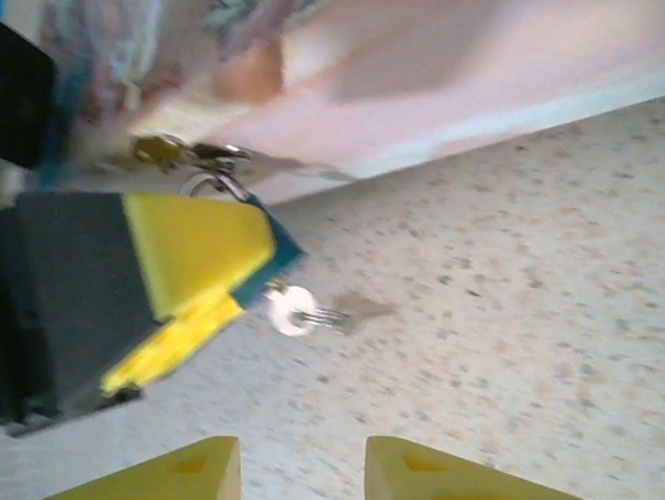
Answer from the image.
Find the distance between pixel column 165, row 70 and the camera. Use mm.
140
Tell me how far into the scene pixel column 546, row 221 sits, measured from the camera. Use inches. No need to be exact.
7
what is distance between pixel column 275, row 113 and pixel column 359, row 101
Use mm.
21
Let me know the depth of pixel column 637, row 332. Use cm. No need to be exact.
15
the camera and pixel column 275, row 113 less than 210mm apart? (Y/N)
Y
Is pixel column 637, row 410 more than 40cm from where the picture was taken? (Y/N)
N
